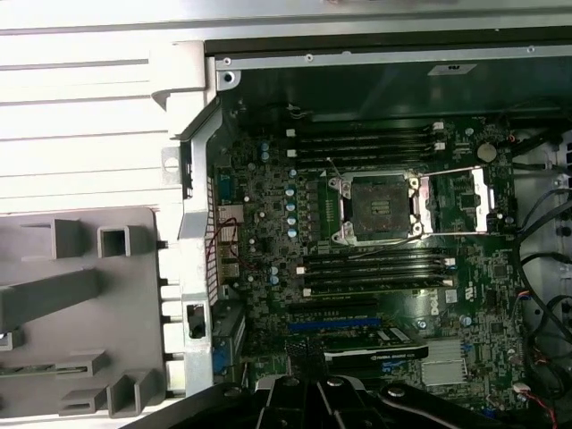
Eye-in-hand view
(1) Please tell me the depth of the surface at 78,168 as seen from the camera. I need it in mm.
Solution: 378 mm.
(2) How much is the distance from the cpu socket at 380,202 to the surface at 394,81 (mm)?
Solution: 133 mm.
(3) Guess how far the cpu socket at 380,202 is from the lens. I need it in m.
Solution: 0.36 m.
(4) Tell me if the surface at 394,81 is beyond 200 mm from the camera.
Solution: Yes.
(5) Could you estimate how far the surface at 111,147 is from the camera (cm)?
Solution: 38 cm.
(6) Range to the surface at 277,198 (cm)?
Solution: 36 cm.
